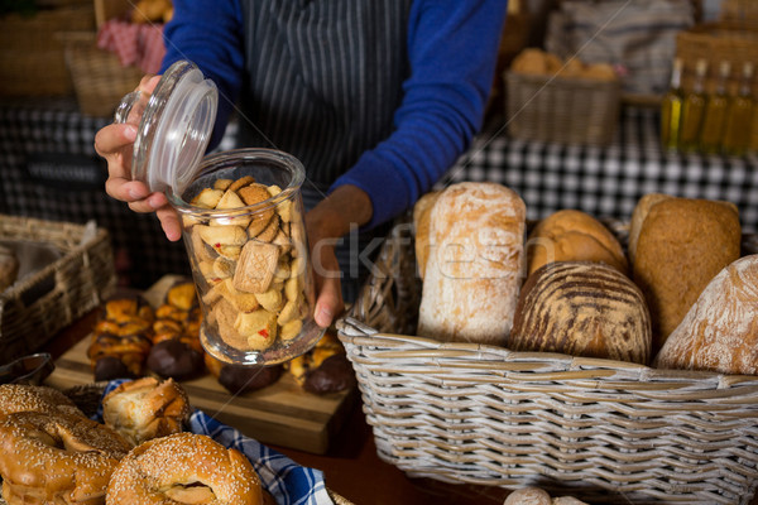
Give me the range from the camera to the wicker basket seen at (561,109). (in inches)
Around 72.8 inches.
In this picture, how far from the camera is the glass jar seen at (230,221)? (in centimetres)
Around 79.9 centimetres.
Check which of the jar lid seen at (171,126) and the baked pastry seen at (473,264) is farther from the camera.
The baked pastry.
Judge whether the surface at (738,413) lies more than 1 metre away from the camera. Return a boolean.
False
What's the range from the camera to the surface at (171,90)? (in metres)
Around 0.765 metres.
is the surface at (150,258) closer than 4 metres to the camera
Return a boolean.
True
